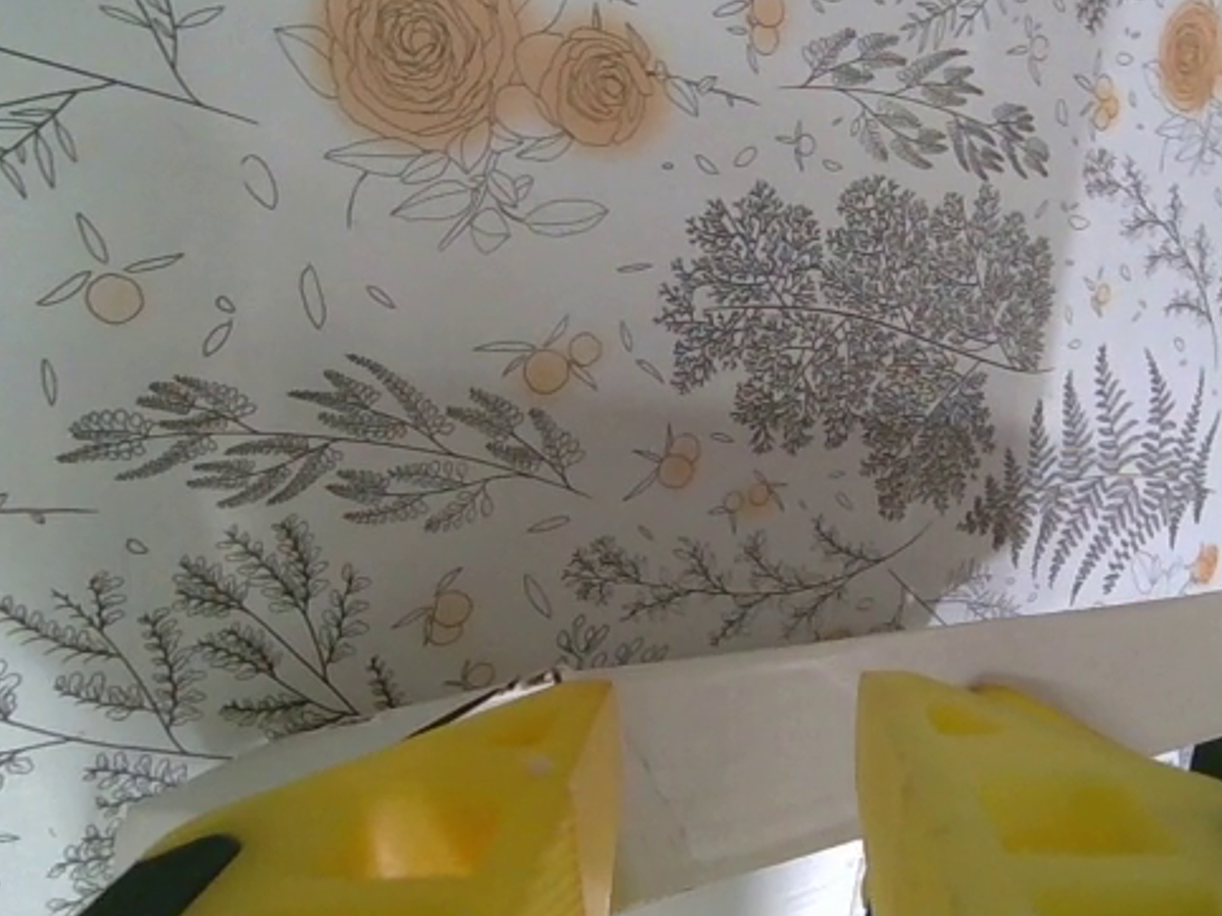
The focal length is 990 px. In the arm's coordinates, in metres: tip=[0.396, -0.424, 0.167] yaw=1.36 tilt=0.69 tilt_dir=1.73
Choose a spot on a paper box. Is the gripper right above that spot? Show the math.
Paper box: pixel (1119, 654)
Going straight down, the gripper lands at: (318, 414)
Error right in the picture ≈ 0.100 m
Error up in the picture ≈ -0.035 m
Picture right, in the arm's axes = (cos(yaw), sin(yaw)) = (cos(1.36), sin(1.36)) = (0.209, 0.978)
Picture up, in the arm's axes = (-sin(yaw), cos(yaw)) = (-0.978, 0.209)
Move = error right · picture right + error up · picture up = 0.100 · (0.209, 0.978) + (-0.035) · (-0.978, 0.209) = (0.055, 0.090) m
New position = tip + move = (0.396, -0.424) + (0.055, 0.090) = (0.451, -0.334) m
Length of the move = √(0.055² + 0.090²) = 0.105 m
Lined up (within 0.02 m)? 0.105 ≥ 0.02, so no
